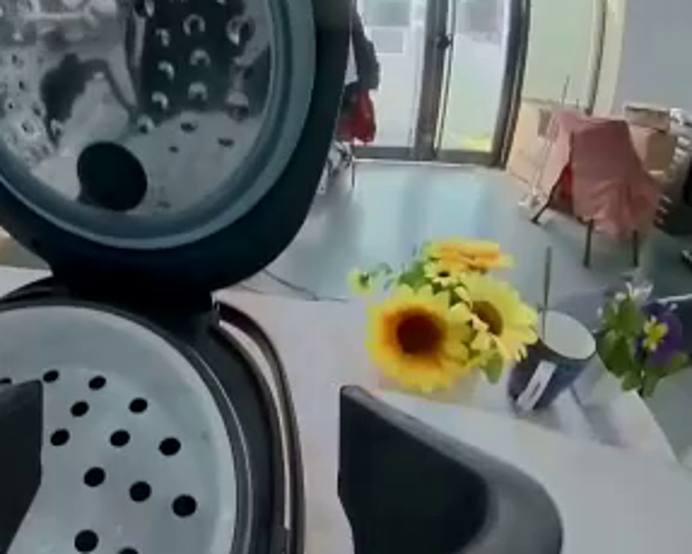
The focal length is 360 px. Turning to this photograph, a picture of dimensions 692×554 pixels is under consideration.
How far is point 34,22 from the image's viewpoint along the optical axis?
4.30 inches

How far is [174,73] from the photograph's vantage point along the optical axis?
0.458 feet

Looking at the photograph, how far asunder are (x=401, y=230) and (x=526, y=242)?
82.9 cm

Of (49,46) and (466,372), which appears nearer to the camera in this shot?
(49,46)

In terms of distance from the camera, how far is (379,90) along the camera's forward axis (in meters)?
3.044

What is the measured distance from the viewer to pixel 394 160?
11.253 ft

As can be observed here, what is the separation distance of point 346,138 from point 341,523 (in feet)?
9.752

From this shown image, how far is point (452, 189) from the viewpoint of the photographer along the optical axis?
303.4 centimetres

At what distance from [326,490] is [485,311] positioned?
0.209 metres

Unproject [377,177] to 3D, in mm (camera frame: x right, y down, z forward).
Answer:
(280, -804, 3054)

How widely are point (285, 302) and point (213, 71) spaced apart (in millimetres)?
399

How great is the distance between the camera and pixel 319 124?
0.153m

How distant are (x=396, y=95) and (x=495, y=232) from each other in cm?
146.4

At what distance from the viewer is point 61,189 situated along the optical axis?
17.1cm

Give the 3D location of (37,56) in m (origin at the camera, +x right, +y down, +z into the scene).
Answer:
(-0.153, -0.117, 0.121)

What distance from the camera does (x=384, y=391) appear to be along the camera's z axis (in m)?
0.419

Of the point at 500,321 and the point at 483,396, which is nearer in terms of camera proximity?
the point at 500,321

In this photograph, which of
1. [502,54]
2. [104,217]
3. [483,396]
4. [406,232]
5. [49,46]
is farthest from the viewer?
[502,54]

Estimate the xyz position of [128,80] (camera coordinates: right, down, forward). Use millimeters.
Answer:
(-100, -97, 139)

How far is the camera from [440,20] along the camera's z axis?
2780mm

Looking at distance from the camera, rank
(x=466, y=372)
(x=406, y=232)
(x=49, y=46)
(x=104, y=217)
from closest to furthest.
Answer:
(x=49, y=46)
(x=104, y=217)
(x=466, y=372)
(x=406, y=232)

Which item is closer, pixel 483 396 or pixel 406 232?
pixel 483 396

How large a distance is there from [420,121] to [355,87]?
97.4 cm
